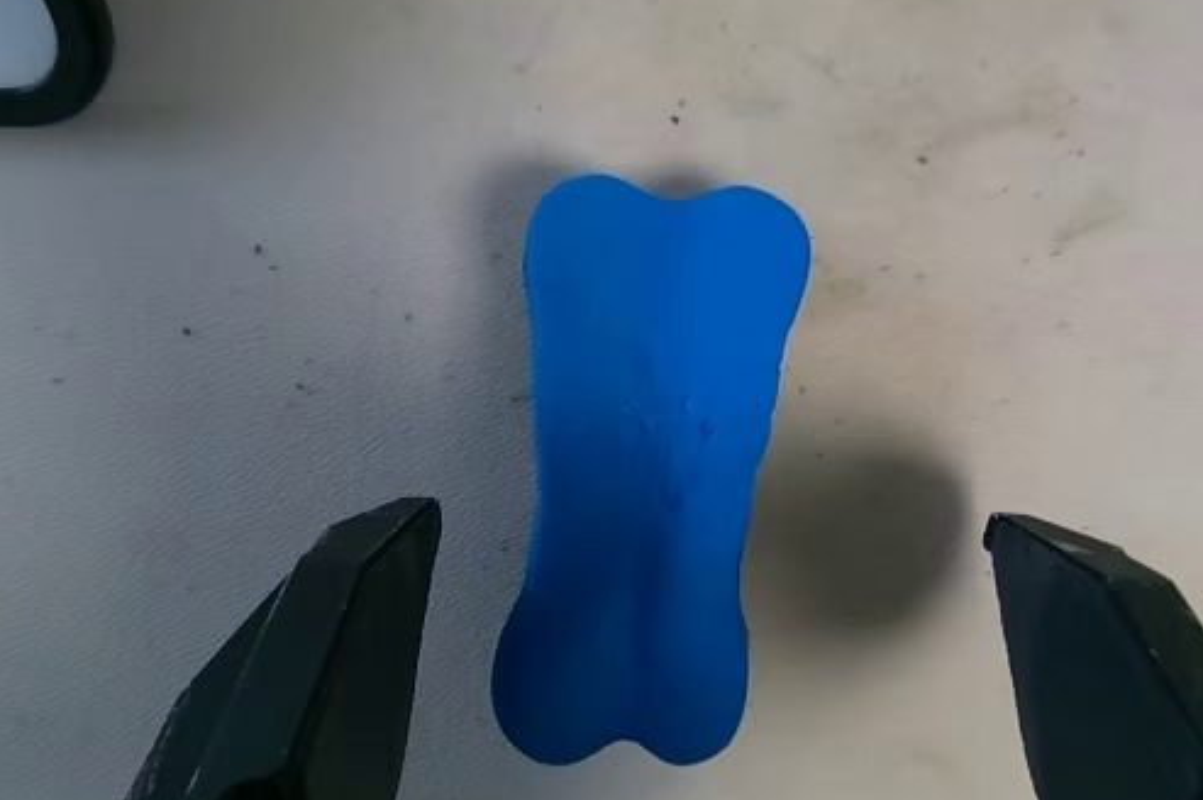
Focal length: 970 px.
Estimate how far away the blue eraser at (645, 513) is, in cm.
11.8
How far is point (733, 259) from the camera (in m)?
0.116
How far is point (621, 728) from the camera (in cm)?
12.0
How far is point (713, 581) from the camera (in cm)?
11.8
